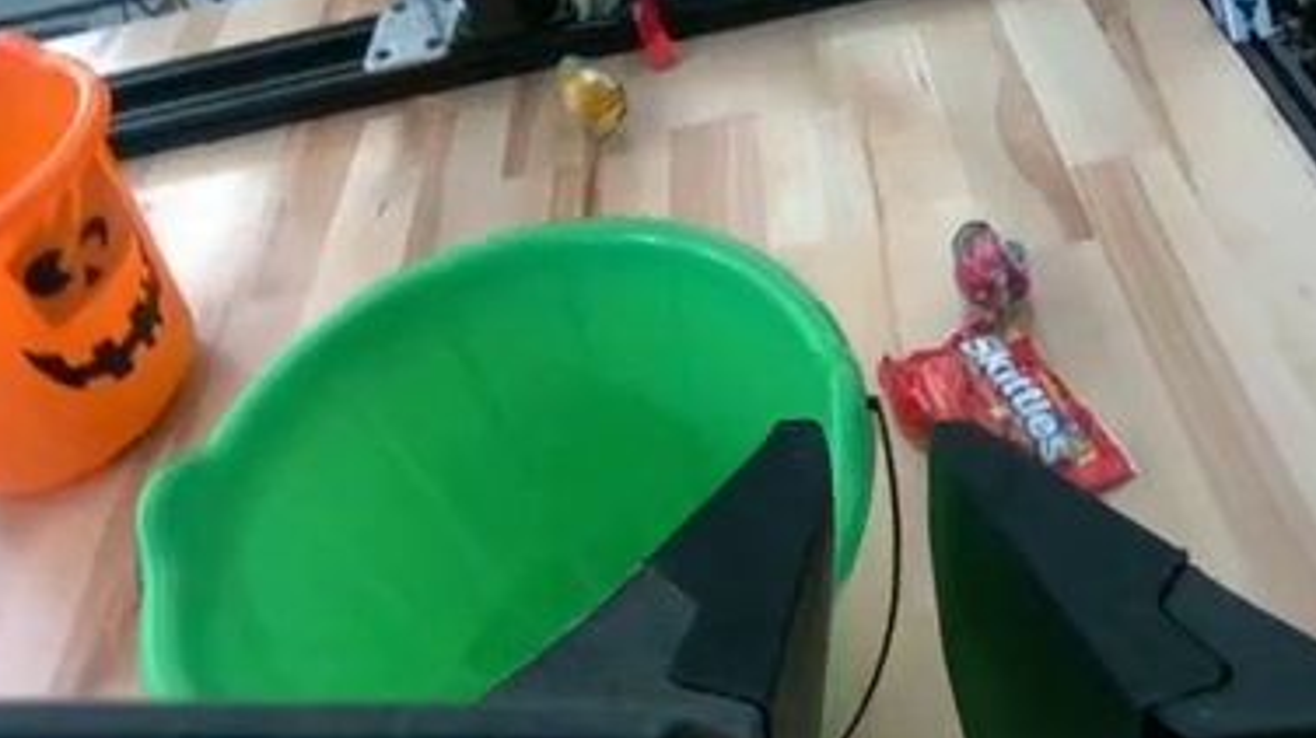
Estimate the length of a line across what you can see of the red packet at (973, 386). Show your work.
Real size ≈ 7.8 cm
Opposite edges: (884, 362), (1097, 421)
Size in the image = sqrt((1097 - 884)^2 + (421 - 362)^2) = 221 px
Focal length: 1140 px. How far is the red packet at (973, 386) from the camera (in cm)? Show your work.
Distance = focal length * real size / size in the image = 1140 * 7.8 / 221 = 40.2 cm
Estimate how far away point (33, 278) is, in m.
0.402
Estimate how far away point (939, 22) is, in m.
0.592
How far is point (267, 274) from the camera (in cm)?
54.7
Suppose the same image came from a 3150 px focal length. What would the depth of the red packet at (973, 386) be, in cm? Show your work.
Distance = focal length * real size / size in the image = 3150 * 7.8 / 221 = 111.2 cm
